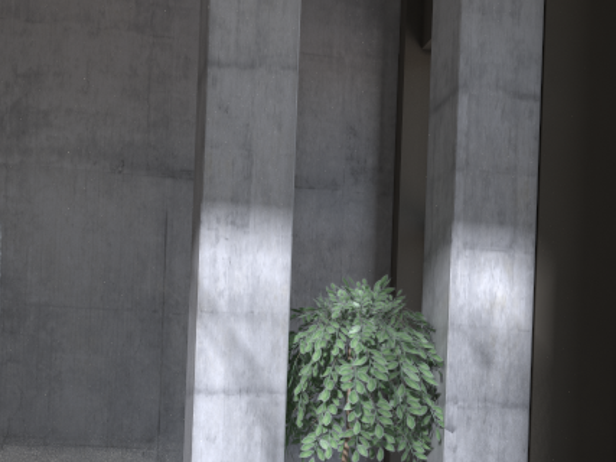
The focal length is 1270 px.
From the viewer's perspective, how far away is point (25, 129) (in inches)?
355

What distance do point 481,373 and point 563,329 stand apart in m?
0.45

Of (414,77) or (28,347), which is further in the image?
(414,77)

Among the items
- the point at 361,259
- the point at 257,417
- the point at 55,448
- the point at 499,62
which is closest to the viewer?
the point at 257,417

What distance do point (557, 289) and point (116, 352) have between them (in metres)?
3.92

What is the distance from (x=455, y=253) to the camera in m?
5.84

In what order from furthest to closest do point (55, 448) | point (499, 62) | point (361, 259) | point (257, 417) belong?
point (361, 259)
point (55, 448)
point (499, 62)
point (257, 417)

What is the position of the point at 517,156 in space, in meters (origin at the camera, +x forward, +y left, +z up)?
(5.97, -0.97, 0.34)

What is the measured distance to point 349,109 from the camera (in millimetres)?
9432

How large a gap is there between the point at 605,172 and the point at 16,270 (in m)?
4.44

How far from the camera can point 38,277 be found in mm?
8860

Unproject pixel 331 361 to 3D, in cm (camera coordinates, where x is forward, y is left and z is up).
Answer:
(579, -10, -60)

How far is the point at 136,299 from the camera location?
8.95 meters

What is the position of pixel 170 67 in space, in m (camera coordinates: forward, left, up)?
(9.25, 0.95, 1.12)

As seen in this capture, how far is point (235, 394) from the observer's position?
18.3 ft

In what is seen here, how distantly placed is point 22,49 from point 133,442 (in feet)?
9.11

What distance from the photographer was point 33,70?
9.08 m

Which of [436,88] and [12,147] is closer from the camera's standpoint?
[436,88]

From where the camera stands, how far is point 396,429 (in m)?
5.94

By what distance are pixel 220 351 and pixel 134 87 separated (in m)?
3.98

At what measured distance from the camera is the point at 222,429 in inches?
218

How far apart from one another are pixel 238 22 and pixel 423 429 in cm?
199
